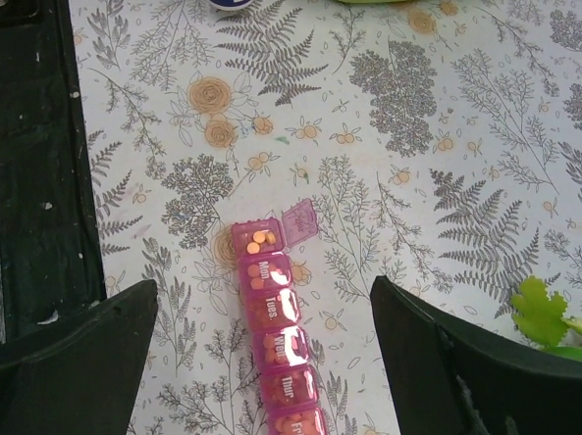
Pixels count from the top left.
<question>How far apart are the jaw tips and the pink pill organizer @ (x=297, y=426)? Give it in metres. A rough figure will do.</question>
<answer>0.16m</answer>
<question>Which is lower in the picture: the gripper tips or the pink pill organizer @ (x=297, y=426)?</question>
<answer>the pink pill organizer @ (x=297, y=426)</answer>
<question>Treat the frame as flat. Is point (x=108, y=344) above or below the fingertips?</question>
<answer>below</answer>
